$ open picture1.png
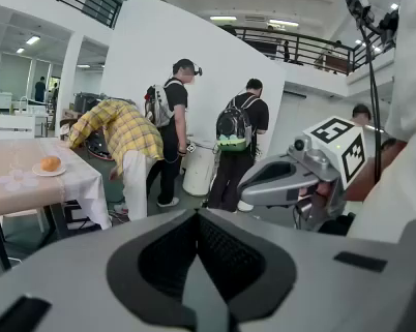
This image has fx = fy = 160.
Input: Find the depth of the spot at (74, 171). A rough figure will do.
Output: ~0.6 m
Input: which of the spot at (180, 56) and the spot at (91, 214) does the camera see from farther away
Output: the spot at (180, 56)
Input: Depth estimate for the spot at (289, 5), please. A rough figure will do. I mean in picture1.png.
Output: ~3.5 m
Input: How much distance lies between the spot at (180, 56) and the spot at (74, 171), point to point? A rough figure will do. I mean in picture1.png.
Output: ~2.5 m
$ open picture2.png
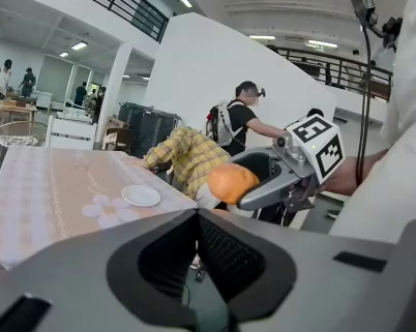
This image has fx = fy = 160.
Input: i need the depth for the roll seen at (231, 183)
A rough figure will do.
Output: ~0.2 m
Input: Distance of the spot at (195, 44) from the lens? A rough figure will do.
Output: ~2.7 m
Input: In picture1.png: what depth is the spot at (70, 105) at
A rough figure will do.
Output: ~2.6 m
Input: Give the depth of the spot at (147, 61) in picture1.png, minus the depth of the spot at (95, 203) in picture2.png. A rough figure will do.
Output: 2.0 m
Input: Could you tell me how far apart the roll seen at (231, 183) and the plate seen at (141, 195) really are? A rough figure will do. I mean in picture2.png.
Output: ~0.5 m
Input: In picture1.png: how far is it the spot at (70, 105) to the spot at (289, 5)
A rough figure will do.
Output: ~7.7 m
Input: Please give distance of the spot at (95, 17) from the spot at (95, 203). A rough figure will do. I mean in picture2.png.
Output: ~3.5 m
